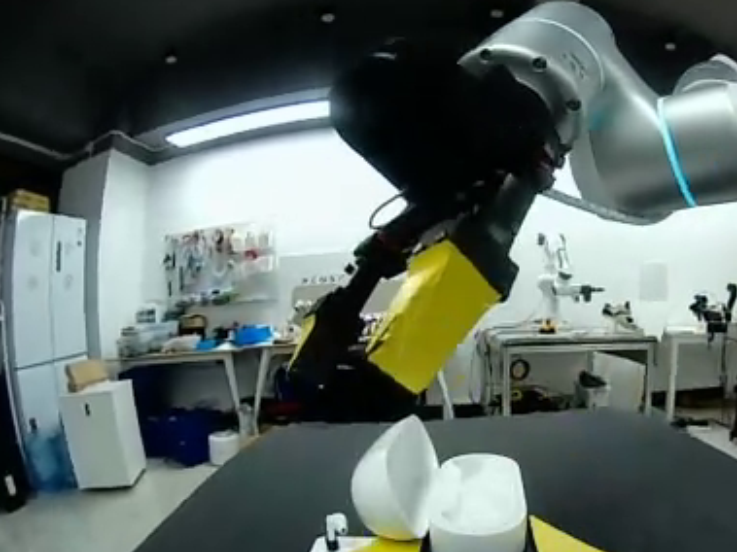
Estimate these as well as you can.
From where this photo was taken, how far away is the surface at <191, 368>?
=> Around 3.23 meters.
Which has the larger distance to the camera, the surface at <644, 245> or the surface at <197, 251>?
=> The surface at <197, 251>.
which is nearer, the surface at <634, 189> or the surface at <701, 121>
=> The surface at <701, 121>.
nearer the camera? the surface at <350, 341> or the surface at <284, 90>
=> The surface at <350, 341>.
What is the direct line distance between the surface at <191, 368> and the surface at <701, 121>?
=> Around 3.59 meters.
